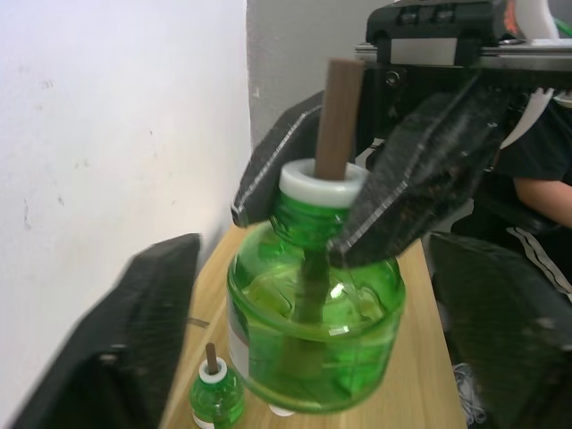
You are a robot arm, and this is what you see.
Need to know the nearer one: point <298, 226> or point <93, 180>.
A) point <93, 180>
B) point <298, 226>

B

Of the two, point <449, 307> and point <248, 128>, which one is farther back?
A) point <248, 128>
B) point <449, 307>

A

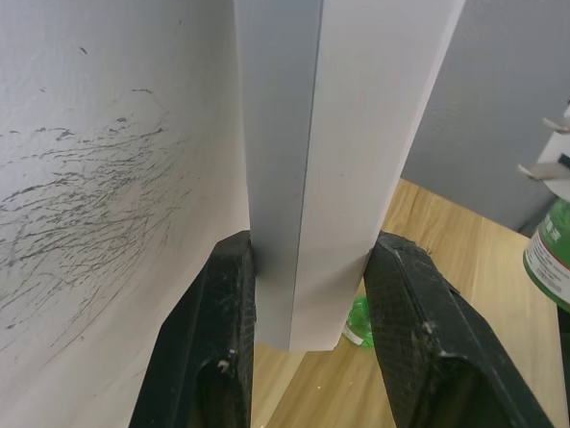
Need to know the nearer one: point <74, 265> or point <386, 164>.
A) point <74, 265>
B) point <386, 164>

B

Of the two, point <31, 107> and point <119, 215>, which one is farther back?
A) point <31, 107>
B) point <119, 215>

B

